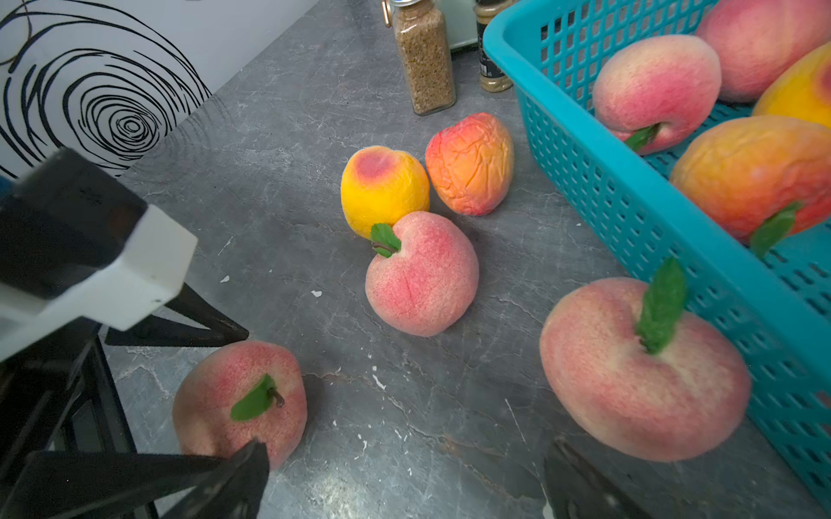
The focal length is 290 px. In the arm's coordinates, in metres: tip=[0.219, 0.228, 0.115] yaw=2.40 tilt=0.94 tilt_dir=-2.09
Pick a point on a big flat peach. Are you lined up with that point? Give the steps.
Big flat peach: pixel (643, 373)
Spot straight below the gripper: (458, 414)
Error right in the image: about 0.088 m
Error up in the image: about 0.017 m
Image right, in the arm's axes = (cos(yaw), sin(yaw)) = (cos(2.40), sin(2.40)) = (-0.737, 0.675)
Image up, in the arm's axes = (-sin(yaw), cos(yaw)) = (-0.675, -0.737)
Move = error right * image right + error up * image up = 0.088 * (-0.737, 0.675) + 0.017 * (-0.675, -0.737) = (-0.076, 0.047) m
Goal = tip + move = (0.219, 0.228) + (-0.076, 0.047) = (0.143, 0.275) m
Distance to move = sqrt((-0.076)^2 + 0.047^2) = 0.089 m
Lined up (within 0.02 m)? 0.089 >= 0.02, so no
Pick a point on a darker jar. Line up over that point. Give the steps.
Darker jar: pixel (496, 81)
Spot straight below the gripper: (458, 414)
Error right in the image: about 0.062 m
Error up in the image: about 0.304 m
Image right, in the arm's axes = (cos(yaw), sin(yaw)) = (cos(2.40), sin(2.40)) = (-0.737, 0.675)
Image up, in the arm's axes = (-sin(yaw), cos(yaw)) = (-0.675, -0.737)
Move = error right * image right + error up * image up = 0.062 * (-0.737, 0.675) + 0.304 * (-0.675, -0.737) = (-0.251, -0.182) m
Goal = tip + move = (0.219, 0.228) + (-0.251, -0.182) = (-0.032, 0.046) m
Distance to move = sqrt((-0.251)^2 + (-0.182)^2) = 0.310 m
Lined up to begin with (within 0.02 m)? 0.310 >= 0.02, so no
